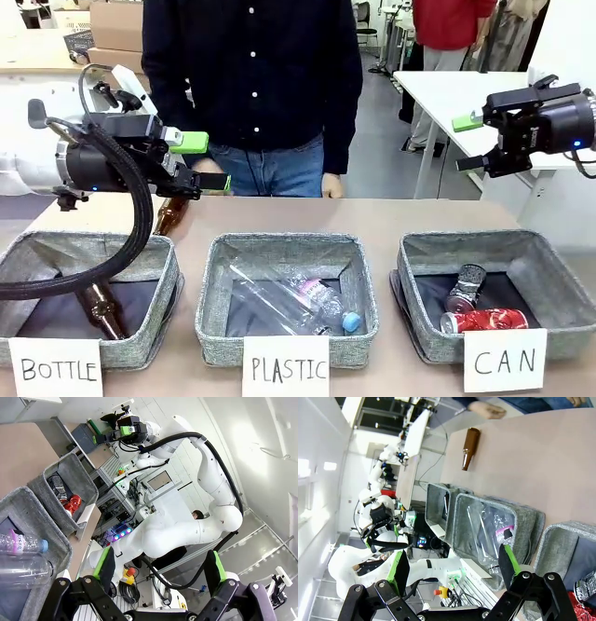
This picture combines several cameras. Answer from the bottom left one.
Which is farther away in this picture, the surface at (205, 416) or the surface at (128, 548)? Answer in a sentence. -> As for the surface at (205, 416) and the surface at (128, 548), the farther away is the surface at (205, 416).
Looking at this photo, what's the depth of the surface at (262, 603)? Use a full sentence. -> The camera's distance to the surface at (262, 603) comes out to 71 millimeters.
Now determine: the surface at (160, 538) or the surface at (172, 410), which is farther from the camera? Answer in a sentence. -> Of the surface at (160, 538) and the surface at (172, 410), the one with the larger depth is the surface at (172, 410).
From this vantage point, how far off is the surface at (52, 598)? Answer in a sentence. -> The camera is separated from the surface at (52, 598) by 80 millimeters.
Estimate the camera's range to the surface at (175, 411). Answer in a sentence. -> Relative to the camera, the surface at (175, 411) sits at a depth of 1996 millimeters.
